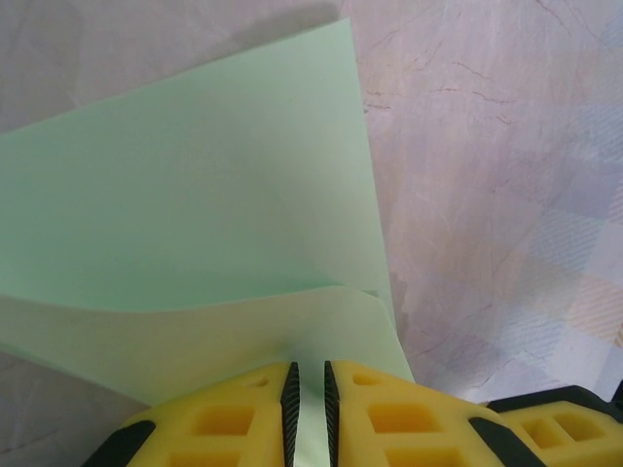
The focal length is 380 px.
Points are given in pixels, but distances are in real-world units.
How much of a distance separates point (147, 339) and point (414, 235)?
7.6 cm

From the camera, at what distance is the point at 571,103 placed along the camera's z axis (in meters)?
0.160

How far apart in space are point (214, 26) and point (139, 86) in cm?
1.5

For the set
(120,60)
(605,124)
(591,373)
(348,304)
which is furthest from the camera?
(591,373)

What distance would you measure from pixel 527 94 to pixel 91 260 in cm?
14.2

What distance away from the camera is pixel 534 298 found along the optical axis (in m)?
0.208

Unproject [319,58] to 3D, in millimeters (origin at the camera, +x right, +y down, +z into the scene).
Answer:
(3, -33, 71)

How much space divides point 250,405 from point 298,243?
32 mm

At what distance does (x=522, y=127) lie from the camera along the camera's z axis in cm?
13.6

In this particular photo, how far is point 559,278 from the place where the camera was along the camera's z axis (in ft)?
0.753

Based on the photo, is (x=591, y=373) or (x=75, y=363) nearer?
(x=75, y=363)

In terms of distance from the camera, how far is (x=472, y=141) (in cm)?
11.6

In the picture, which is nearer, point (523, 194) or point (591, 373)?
point (523, 194)

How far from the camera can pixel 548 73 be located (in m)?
0.137

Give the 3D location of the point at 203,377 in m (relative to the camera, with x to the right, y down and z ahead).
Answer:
(-0.020, 0.028, 0.075)

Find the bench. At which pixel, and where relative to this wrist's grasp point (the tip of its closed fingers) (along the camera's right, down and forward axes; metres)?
(487, 146), offset (0.058, -0.064, 0.031)

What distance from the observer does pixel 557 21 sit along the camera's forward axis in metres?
0.130

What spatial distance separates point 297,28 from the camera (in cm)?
6.7
